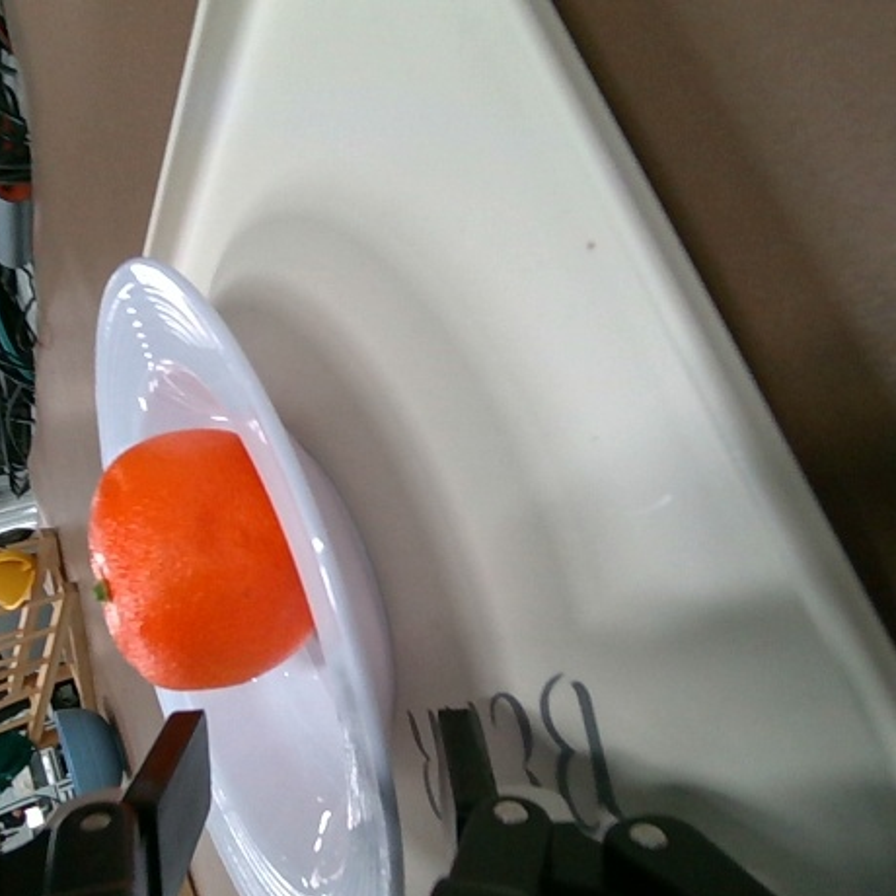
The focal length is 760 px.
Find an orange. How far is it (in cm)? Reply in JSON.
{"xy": [199, 585], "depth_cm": 18.4}
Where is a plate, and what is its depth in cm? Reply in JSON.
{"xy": [302, 826], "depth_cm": 24.7}
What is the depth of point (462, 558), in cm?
16.4
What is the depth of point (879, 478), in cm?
8.9
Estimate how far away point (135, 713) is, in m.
0.709
